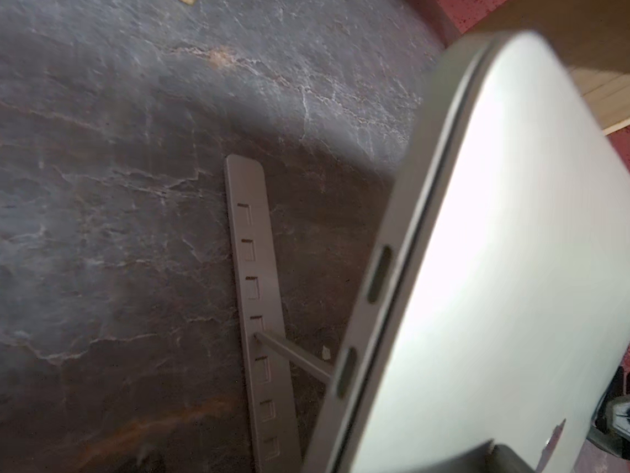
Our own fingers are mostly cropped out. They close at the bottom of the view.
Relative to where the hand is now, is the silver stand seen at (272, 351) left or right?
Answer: left
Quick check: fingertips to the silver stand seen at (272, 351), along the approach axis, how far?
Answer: approx. 0.071 m
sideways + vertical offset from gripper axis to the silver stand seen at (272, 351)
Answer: 0.023 m to the left, 0.026 m down
